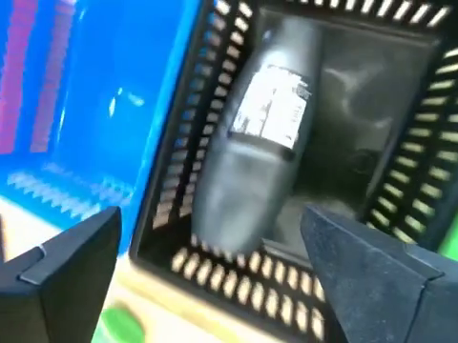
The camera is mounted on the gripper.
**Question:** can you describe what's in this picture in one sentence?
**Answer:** a blurry view past two dark gripper fingers shows a dark bottle-shaped item with a pale label lying in a black slotted basket, with a bright blue container beside it and bits of green at the edges.

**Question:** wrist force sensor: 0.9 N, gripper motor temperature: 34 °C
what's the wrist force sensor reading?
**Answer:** the wrist force sensor reads 0.9 N.

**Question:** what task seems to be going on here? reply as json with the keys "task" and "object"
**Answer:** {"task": "picking an item from or placing it in a basket", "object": "dark bottle-shaped item with a pale label"}

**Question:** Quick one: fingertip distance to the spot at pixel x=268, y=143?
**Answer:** Around 1.8 inches to the spot at pixel x=268, y=143.

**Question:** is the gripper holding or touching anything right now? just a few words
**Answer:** nothing, the jaws look empty

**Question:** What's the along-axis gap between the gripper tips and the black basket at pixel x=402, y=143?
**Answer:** Approximately 1.9 inches.

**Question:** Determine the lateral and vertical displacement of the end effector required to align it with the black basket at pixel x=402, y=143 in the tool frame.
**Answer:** Go 3.6 inches right and 0.6 inches up.

